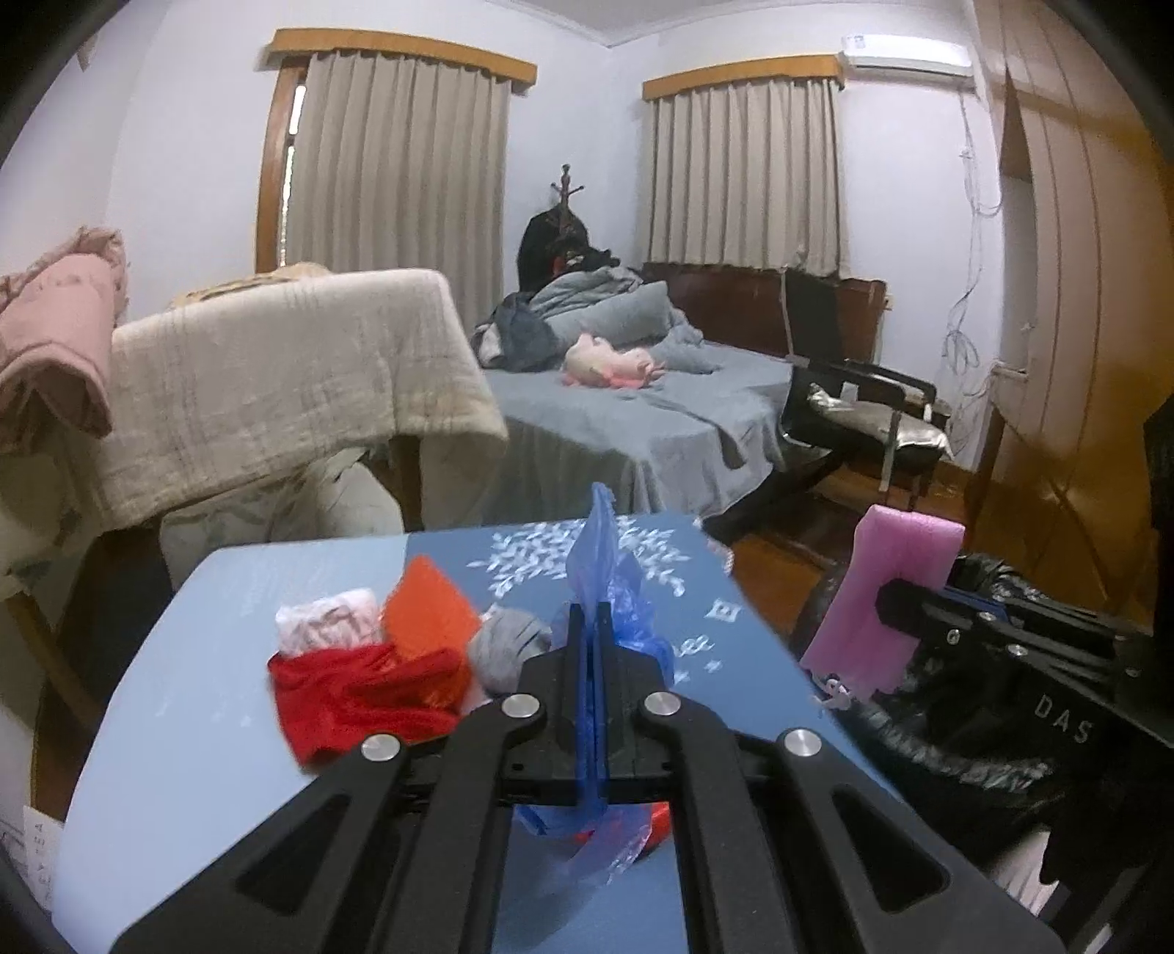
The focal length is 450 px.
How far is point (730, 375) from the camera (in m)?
1.676
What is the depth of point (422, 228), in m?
2.211
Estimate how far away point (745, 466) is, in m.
1.270
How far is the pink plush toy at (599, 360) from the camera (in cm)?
138.2
